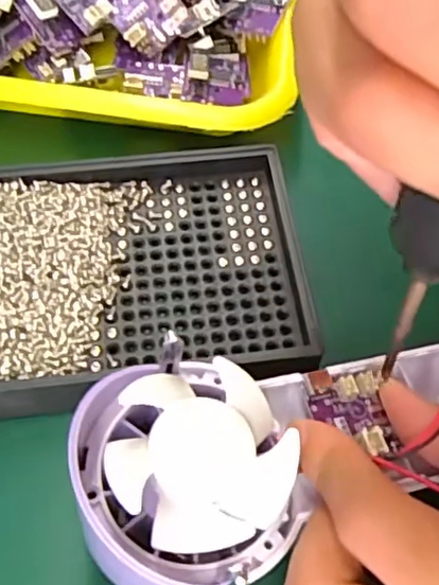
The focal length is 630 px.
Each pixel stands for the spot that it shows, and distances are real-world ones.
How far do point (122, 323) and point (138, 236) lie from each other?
36 millimetres

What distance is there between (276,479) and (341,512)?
19 mm

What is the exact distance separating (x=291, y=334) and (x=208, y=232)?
0.051 metres

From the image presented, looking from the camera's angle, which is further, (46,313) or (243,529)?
(46,313)

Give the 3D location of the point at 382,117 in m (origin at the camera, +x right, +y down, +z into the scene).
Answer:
(0.027, -0.029, 0.106)

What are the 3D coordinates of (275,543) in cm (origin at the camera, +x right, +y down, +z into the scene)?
(1.5, 6.7, 16.6)

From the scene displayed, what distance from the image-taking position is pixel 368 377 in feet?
0.632

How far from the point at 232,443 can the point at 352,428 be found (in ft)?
0.153

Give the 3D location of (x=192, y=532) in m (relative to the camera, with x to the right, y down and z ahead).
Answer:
(-0.007, 0.057, 0.149)

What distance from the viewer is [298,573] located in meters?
0.147

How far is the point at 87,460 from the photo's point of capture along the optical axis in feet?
0.564

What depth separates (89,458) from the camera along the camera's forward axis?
172mm

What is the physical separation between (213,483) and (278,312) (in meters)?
0.082

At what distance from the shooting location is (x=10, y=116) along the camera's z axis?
0.265 metres

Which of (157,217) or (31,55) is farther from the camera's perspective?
(31,55)

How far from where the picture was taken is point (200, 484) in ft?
0.504

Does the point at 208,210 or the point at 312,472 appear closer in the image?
the point at 312,472

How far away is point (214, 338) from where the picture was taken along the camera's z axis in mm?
216

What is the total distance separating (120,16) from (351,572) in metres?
0.234

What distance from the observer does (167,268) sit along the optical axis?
229 millimetres

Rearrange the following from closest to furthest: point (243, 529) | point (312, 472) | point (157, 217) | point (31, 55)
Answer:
1. point (243, 529)
2. point (312, 472)
3. point (157, 217)
4. point (31, 55)

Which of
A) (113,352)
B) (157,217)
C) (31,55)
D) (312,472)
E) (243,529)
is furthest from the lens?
(31,55)

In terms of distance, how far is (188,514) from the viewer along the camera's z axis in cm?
15.1
